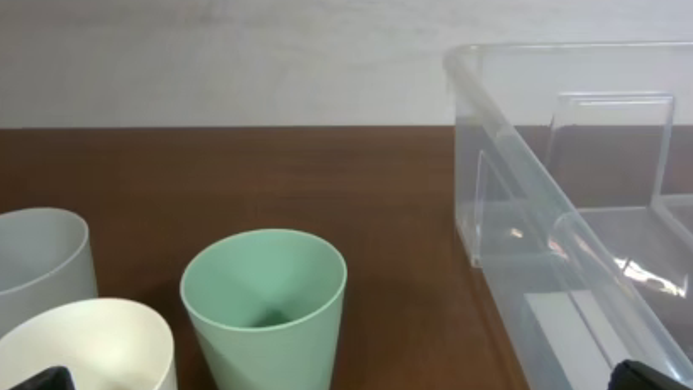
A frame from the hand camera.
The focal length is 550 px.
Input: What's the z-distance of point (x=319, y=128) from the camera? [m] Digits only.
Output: 0.627
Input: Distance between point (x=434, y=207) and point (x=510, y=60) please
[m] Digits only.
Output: 0.137
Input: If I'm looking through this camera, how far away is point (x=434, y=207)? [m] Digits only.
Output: 0.477
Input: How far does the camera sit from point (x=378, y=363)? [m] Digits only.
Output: 0.325
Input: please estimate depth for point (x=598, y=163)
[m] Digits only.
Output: 0.448
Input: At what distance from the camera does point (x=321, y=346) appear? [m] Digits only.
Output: 0.253
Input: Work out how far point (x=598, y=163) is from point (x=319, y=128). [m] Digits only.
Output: 0.301
